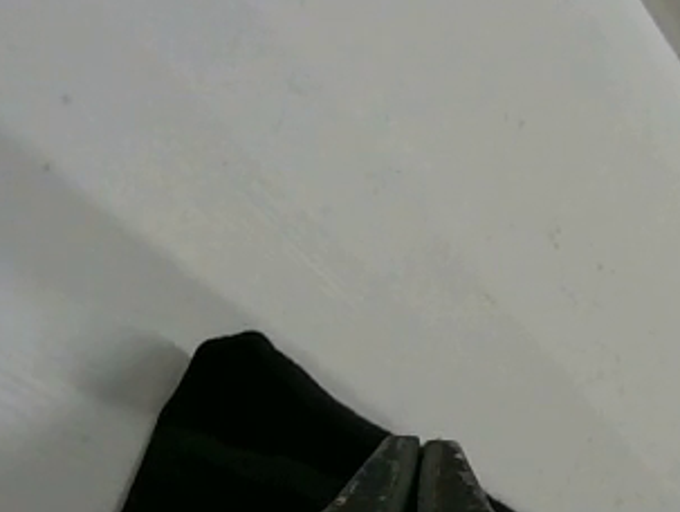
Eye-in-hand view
How far away from the viewer does the surface at <106, 414> sit in centimetres? Digits only.
Answer:
28.5
Let me check the distance from the surface at <537, 344> to the surface at <203, 279>. (Unit: centimetres) Digits only.
Answer:
18.7
Is the surface at <236, 55> in excess of 50cm from the lens?
Answer:
No.
depth check: the surface at <555, 355> beyond the surface at <3, 32>?
Answer:
Yes.
Give me the depth of the surface at <537, 344>. (Unit: centimetres) Digits only.
Answer:
42.9
Compute the depth of the surface at <57, 64> in camera coordinates. (Unit: centimetres) Digits only.
Answer:
30.4
